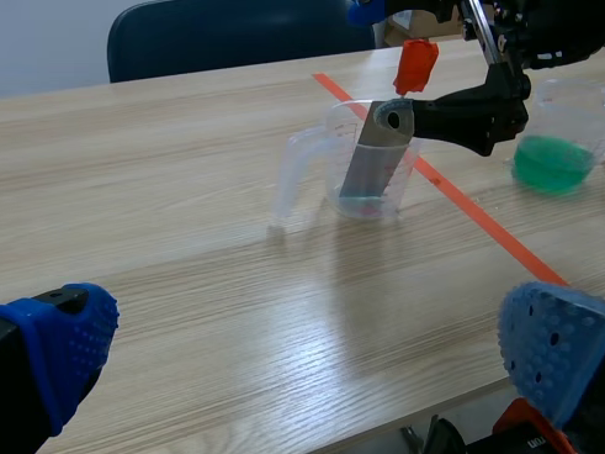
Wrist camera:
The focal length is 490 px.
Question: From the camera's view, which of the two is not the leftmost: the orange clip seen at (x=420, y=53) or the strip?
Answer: the strip

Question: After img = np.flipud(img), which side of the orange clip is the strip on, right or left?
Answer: right

